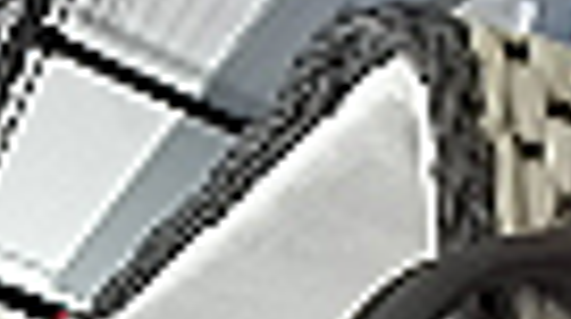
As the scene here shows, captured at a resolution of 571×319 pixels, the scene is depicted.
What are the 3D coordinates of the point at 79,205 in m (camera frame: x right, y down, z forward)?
(-0.376, 0.083, 1.303)

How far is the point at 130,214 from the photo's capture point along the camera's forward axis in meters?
1.251

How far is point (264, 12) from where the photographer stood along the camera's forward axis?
2.677 feet

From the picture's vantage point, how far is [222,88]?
93.1 centimetres

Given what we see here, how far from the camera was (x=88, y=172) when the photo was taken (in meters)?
1.204

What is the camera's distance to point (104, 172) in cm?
119.4

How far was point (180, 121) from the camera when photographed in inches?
39.66

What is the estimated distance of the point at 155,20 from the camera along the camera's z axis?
90.5cm

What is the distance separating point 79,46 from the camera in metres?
0.890

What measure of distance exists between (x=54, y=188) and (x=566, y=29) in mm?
934

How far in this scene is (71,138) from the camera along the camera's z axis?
1135 millimetres

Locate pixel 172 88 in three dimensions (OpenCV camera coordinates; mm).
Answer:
(-147, -91, 942)

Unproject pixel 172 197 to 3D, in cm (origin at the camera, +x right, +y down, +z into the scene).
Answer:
(-18.4, 6.1, 117.1)

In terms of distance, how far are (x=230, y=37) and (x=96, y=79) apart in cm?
22.5
